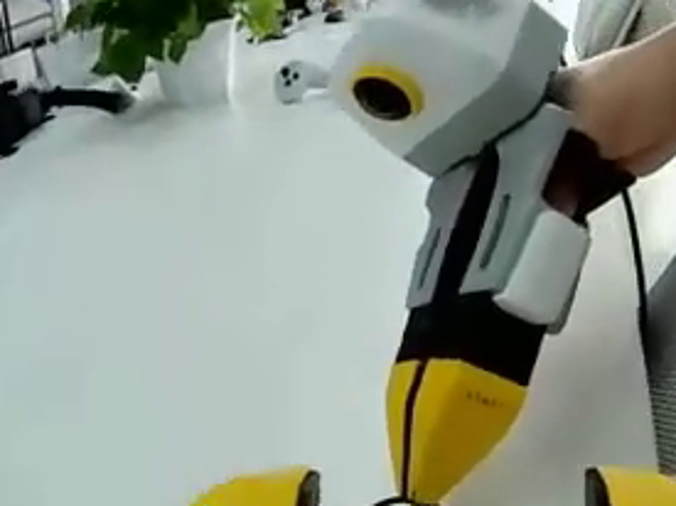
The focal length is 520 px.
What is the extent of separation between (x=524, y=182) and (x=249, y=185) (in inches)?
14.46

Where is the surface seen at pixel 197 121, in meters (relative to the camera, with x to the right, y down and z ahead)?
(-0.207, -0.182, 0.713)

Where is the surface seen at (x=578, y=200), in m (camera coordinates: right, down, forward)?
(0.075, -0.017, 0.150)

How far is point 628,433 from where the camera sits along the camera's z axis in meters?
0.20

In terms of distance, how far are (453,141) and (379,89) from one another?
0.112 feet

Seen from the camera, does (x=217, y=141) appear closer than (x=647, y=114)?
No

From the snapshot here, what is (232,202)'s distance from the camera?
459 millimetres

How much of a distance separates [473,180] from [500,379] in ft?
0.26

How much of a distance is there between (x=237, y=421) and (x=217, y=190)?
287mm

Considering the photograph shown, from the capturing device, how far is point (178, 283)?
356 millimetres

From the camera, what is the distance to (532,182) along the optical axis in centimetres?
14.6

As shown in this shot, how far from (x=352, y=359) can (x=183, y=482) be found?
0.11m

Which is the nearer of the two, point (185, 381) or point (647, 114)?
point (647, 114)

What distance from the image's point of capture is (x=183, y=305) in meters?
0.33

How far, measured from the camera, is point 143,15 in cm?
69.3

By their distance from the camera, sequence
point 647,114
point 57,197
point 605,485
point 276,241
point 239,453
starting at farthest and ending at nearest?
point 57,197
point 276,241
point 239,453
point 647,114
point 605,485

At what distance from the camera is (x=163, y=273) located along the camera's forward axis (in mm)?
371

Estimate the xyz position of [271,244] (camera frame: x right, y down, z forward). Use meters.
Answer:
(-0.050, -0.006, 0.384)

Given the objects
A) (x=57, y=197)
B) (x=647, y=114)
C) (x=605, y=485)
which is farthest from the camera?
(x=57, y=197)

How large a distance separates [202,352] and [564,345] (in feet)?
0.66

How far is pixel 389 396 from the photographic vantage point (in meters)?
0.18

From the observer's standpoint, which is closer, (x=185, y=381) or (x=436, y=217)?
(x=436, y=217)

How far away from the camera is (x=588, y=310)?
0.27 meters
